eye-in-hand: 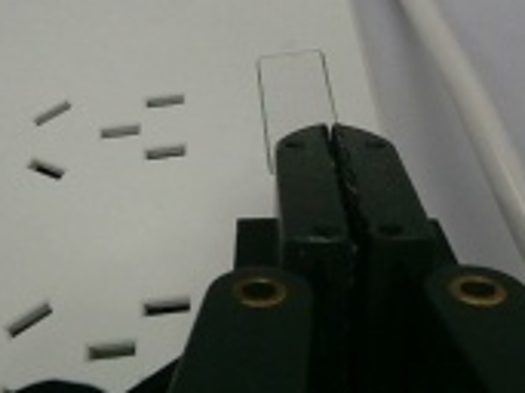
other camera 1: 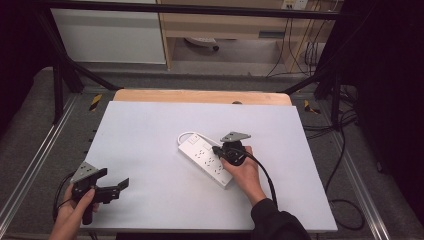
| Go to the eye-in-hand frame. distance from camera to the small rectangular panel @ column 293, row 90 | 13.1 centimetres |
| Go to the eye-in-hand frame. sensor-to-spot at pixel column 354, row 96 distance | 12.9 centimetres |
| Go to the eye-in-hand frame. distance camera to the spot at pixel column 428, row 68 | 16.3 centimetres |
